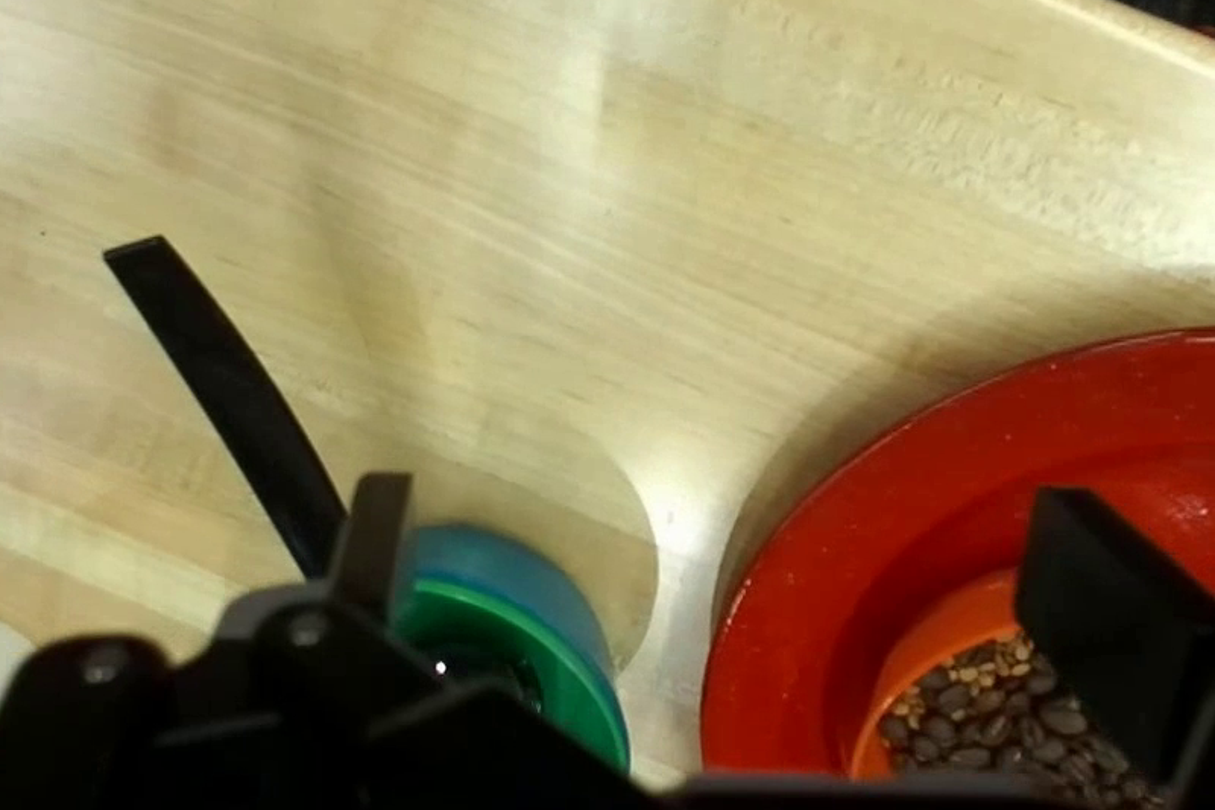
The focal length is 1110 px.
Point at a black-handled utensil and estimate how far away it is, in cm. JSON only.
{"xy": [227, 398], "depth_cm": 26.3}
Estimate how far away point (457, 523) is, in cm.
36.0
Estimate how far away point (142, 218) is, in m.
0.340
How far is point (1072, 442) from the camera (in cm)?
29.1
